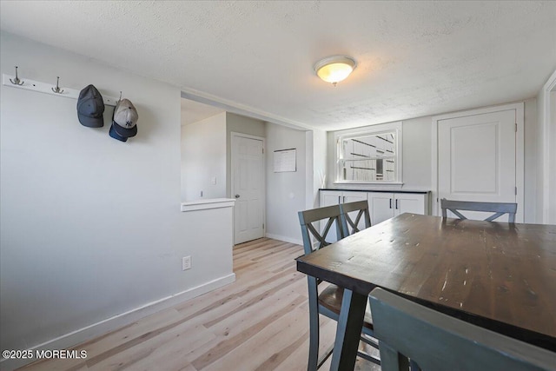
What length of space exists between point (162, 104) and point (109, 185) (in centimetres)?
86

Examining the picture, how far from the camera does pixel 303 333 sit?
1.77 metres

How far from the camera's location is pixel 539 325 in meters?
0.55

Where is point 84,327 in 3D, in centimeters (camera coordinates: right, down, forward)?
(-145, 107, 170)

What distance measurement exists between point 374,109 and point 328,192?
1511mm

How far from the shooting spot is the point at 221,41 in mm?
1504

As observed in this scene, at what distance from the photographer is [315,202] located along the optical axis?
396cm

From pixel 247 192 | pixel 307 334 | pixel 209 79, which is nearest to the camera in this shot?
pixel 307 334

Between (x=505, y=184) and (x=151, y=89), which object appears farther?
(x=505, y=184)

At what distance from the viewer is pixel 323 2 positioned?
117cm

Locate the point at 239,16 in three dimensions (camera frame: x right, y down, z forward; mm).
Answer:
(-218, -950, 1281)

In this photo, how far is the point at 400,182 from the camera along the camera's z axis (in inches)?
136

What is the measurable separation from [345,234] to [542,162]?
214 centimetres

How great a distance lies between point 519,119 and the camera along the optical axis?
2.60 meters

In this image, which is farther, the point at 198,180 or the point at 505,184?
the point at 198,180

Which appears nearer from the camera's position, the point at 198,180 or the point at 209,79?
the point at 209,79

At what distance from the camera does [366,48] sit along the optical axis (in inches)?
62.1

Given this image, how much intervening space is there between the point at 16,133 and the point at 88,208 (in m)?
0.62

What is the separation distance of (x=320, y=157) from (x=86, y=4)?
11.1ft

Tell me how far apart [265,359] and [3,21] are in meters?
2.60

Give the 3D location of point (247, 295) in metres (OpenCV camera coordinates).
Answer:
(-0.32, 1.14, 2.34)

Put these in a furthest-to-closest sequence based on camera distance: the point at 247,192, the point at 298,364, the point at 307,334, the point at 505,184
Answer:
the point at 247,192
the point at 505,184
the point at 307,334
the point at 298,364

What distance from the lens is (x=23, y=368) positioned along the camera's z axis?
4.76 feet
